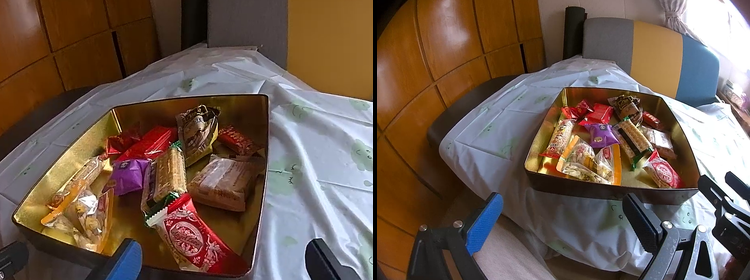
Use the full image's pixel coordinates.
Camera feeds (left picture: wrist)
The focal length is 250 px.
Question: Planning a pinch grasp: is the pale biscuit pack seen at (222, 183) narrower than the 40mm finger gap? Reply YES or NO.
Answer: NO.

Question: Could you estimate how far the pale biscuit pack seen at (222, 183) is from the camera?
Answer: About 24.7cm from the camera.

